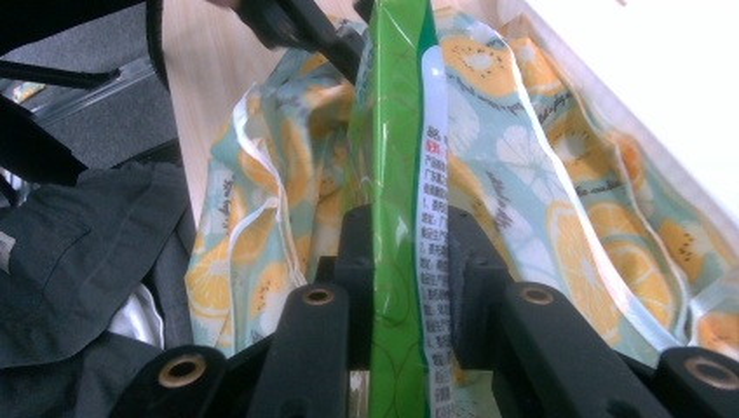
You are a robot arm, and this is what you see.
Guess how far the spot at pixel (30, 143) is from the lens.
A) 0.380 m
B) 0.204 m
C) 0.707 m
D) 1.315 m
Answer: A
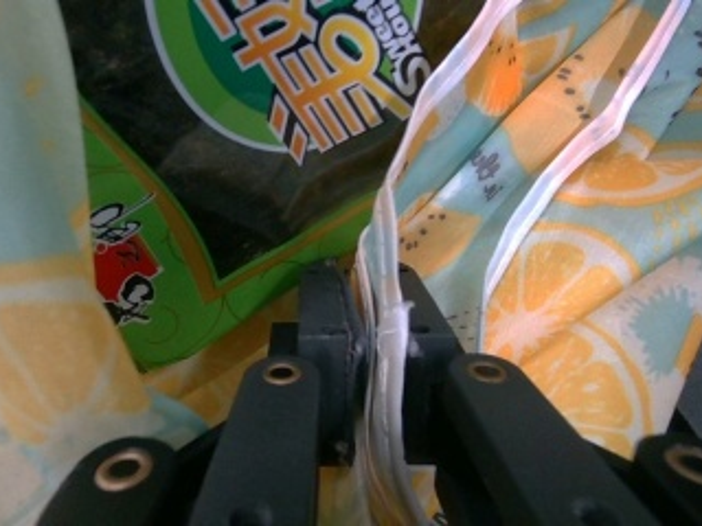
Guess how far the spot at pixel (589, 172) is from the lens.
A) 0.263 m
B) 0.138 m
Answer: B
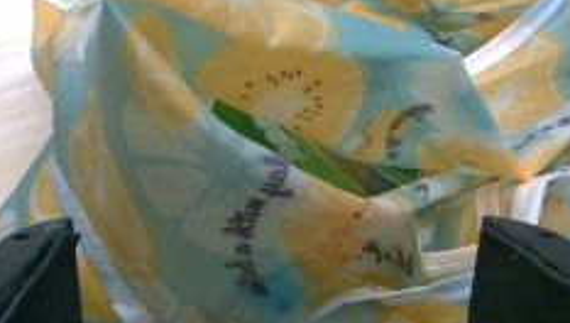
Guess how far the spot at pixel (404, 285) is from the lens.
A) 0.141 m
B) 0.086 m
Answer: A
